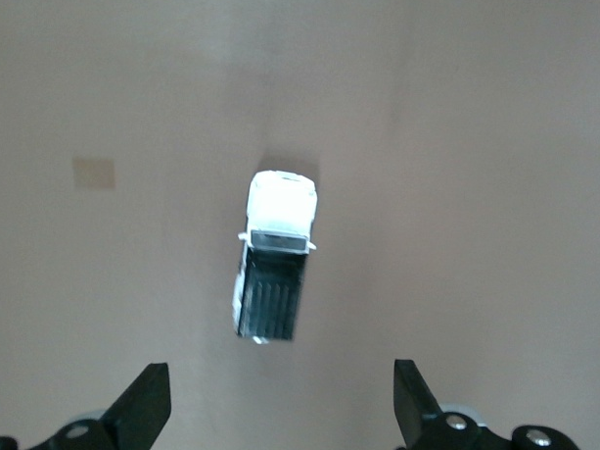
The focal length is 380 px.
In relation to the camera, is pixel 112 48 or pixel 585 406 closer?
pixel 112 48

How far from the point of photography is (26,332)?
312mm

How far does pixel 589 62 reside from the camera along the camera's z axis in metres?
0.31

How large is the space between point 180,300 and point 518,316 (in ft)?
1.03

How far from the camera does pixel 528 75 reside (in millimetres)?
303

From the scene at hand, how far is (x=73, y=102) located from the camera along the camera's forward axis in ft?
0.90

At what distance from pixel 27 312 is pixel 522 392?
466 millimetres

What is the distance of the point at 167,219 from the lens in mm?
302

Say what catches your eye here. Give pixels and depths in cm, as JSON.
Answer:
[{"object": "jeep", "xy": [274, 271], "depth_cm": 27.6}]

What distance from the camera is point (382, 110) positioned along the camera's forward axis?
0.30 m

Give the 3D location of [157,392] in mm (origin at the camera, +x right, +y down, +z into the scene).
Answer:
(-53, 62, 140)

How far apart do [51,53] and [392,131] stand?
253 millimetres

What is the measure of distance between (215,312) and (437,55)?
0.902 ft

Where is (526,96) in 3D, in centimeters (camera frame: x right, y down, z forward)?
(18.7, -10.6, 30.7)

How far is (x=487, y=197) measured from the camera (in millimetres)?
326

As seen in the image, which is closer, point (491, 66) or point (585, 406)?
point (491, 66)

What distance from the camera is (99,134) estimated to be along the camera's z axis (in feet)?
0.92

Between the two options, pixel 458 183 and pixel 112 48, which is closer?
pixel 112 48
